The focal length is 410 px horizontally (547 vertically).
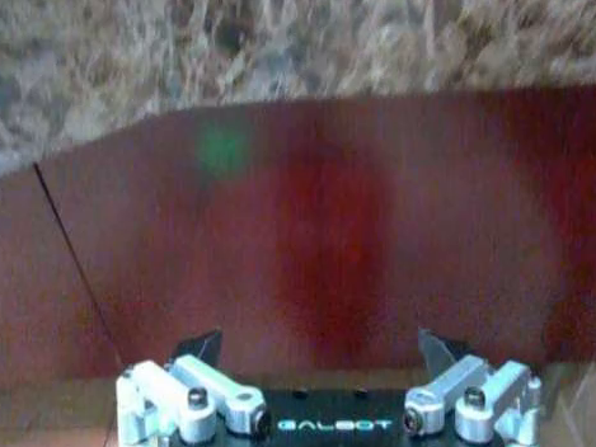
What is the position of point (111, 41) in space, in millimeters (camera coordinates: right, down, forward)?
(-142, -104, 310)

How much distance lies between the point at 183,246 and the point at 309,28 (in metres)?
0.271

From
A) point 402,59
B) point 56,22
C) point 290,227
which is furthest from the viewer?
point 290,227

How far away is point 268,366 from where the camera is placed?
24.41 inches

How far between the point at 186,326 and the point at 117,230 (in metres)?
0.146

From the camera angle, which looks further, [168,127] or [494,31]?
[168,127]

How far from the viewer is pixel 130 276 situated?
1.723ft

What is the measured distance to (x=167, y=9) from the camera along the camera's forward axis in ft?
1.009

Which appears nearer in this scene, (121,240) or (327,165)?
(327,165)

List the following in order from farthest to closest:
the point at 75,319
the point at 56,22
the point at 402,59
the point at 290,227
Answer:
the point at 75,319 > the point at 290,227 > the point at 402,59 > the point at 56,22

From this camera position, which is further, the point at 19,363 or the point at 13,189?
the point at 19,363

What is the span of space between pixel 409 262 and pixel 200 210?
25.8 cm

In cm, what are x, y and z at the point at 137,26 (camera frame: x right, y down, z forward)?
(-12.2, -11.3, 31.0)

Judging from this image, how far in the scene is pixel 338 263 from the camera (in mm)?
513

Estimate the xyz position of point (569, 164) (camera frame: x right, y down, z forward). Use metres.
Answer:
(0.293, -0.048, 0.439)

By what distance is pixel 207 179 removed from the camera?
0.452 m

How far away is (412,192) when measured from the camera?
18.09 inches

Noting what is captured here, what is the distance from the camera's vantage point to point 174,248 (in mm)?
501

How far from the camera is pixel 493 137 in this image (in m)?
0.425

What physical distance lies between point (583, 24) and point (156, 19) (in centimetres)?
33.7

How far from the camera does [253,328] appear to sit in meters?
0.573

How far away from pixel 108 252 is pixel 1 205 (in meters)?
0.121

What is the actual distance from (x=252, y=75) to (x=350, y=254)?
0.754 feet
